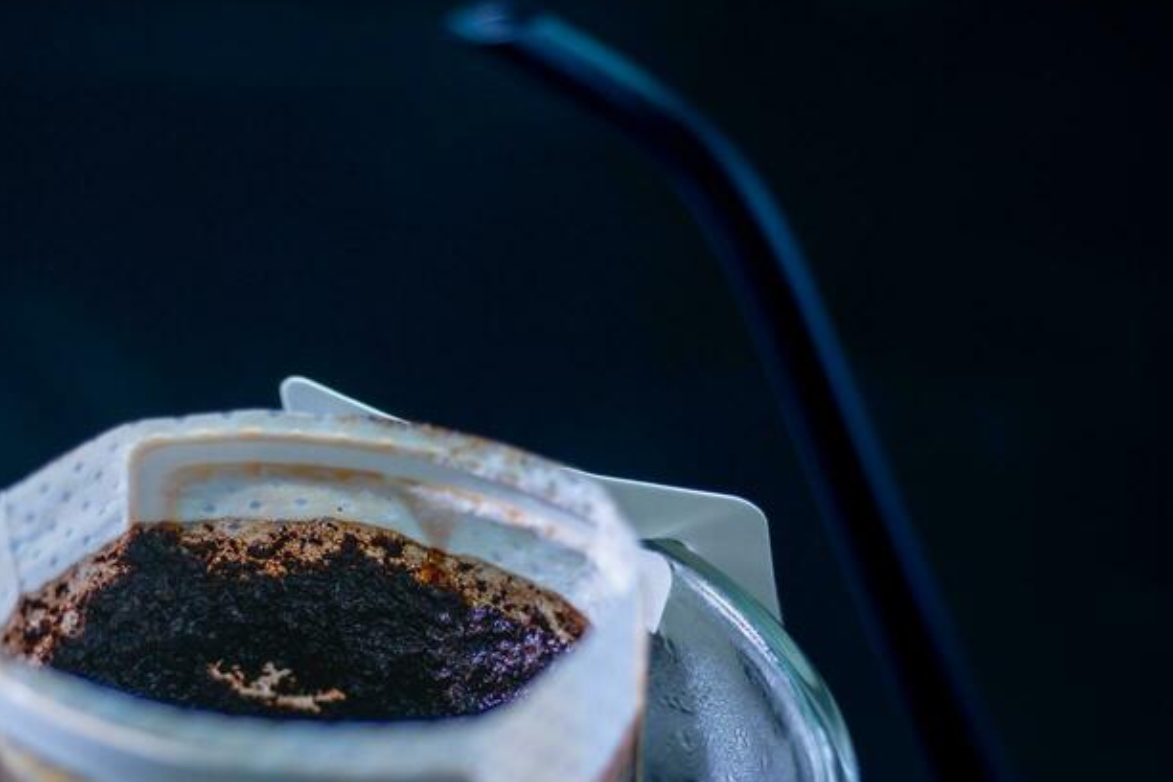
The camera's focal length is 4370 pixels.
Roughly how long would you say the wet coffee grounds at x=294, y=621 is (cm)? Answer: about 4.7 cm
